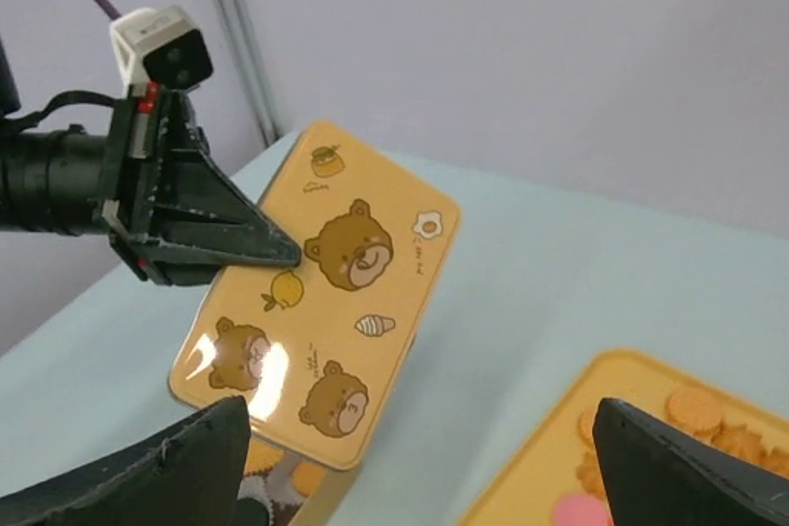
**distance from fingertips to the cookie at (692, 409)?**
17.6 inches

